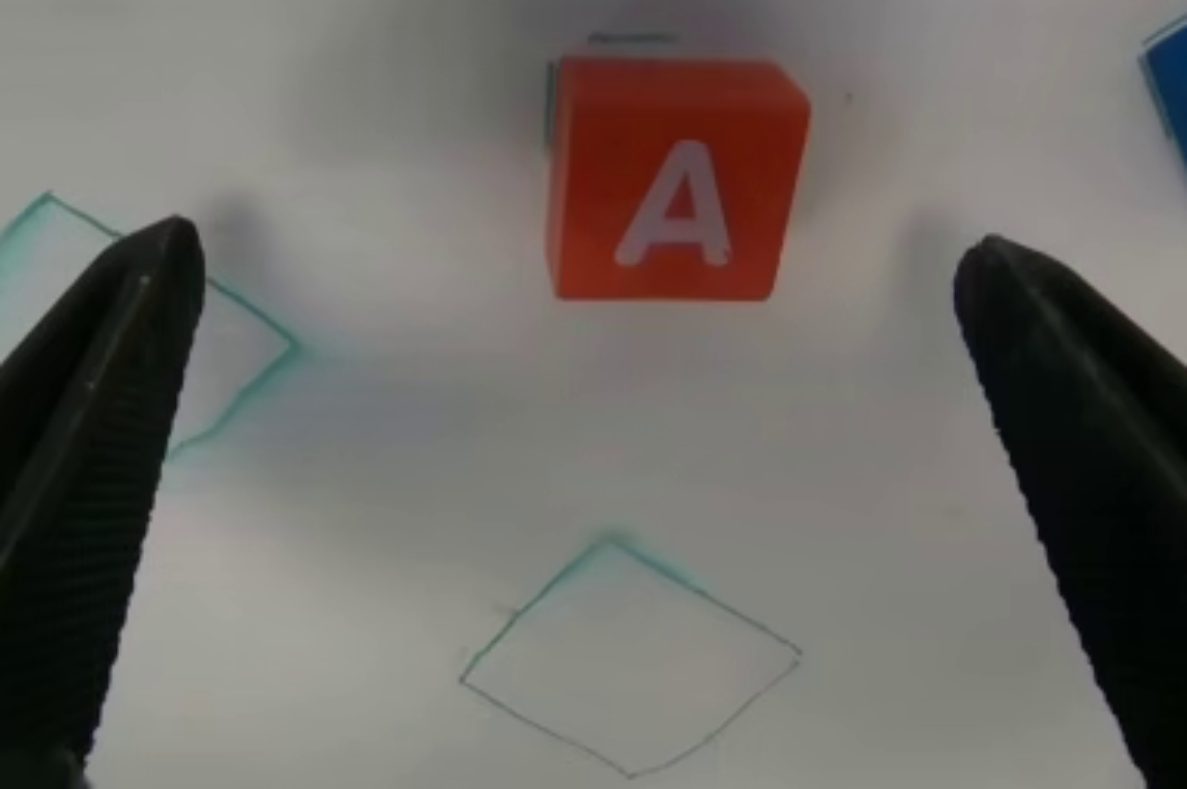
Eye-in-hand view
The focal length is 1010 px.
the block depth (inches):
4.9
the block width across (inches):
1.2
